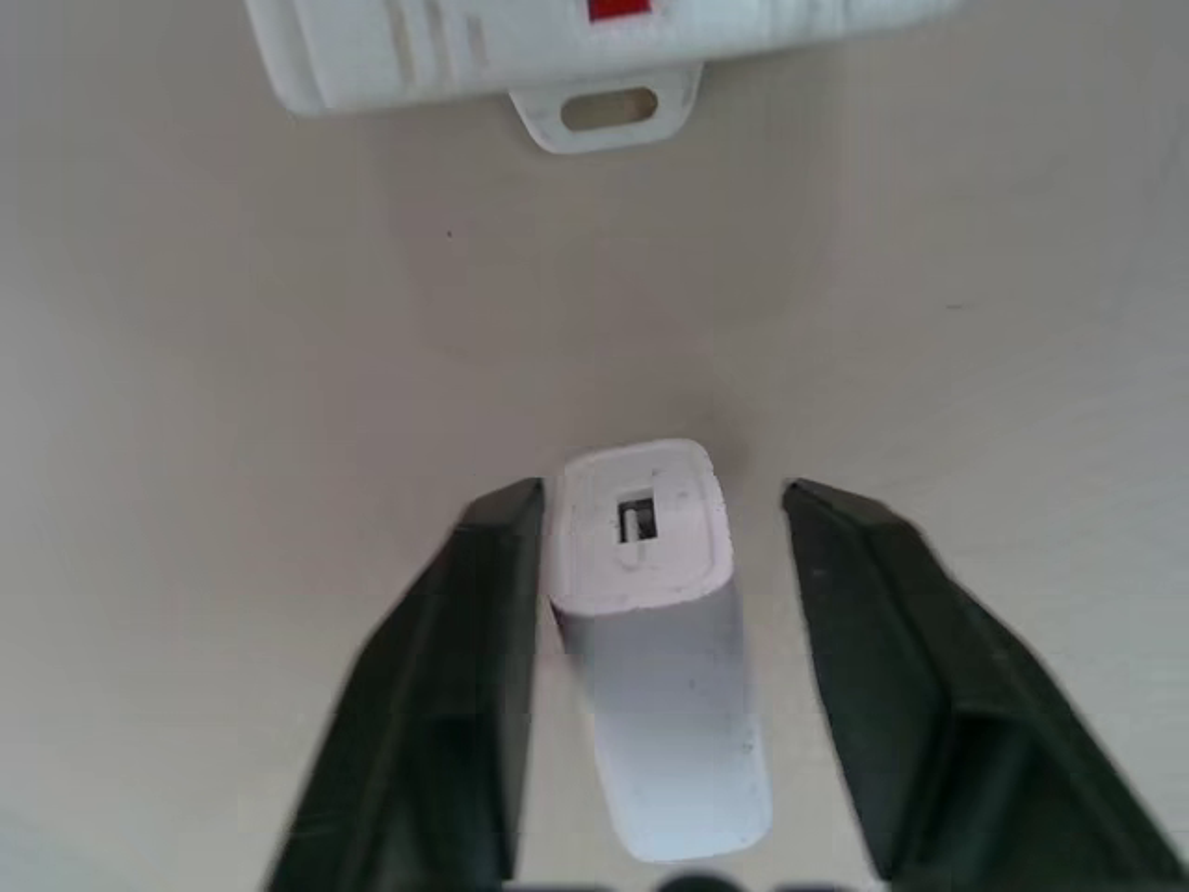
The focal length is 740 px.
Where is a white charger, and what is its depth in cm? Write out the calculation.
Pixel: (656, 614)
Edges: (573, 666), (743, 639)
Apparent span = √((743 - 573)² + (666 - 639)²) = 172 px
Real span ≈ 2.1 cm
Distance from the camera = focal length × real span / apparent span = 740 × 2.1 / 172 = 9.0 cm
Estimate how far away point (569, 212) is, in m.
0.099
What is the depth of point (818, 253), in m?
0.102
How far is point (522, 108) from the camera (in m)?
0.087
